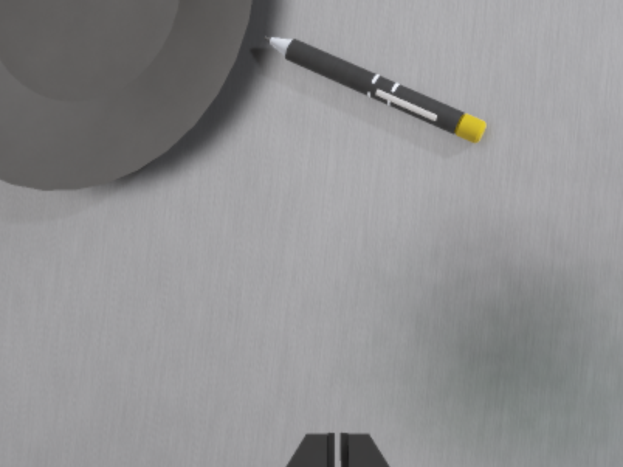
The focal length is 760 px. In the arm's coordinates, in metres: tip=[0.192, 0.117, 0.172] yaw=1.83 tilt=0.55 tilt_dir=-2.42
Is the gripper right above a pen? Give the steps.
Pen: at (382, 89)
Going straight down, the gripper lands at: (429, 332)
Gap right in the picture ≈ -0.015 m
Gap up in the picture ≈ 0.085 m
Picture right, in the arm's axes = (cos(yaw), sin(yaw)) = (cos(1.83), sin(1.83)) = (-0.256, 0.967)
Picture up, in the arm's axes = (-sin(yaw), cos(yaw)) = (-0.967, -0.256)
Move = gap right × picture right + gap up × picture up = -0.015 × (-0.256, 0.967) + 0.085 × (-0.967, -0.256) = (-0.078, -0.036) m
Goal = tip + move = (0.192, 0.117) + (-0.078, -0.036) = (0.114, 0.081) m
Length of the move = √((-0.078)² + (-0.036)²) = 0.086 m
Lined up (within 0.02 m)? 0.086 ≥ 0.02, so no
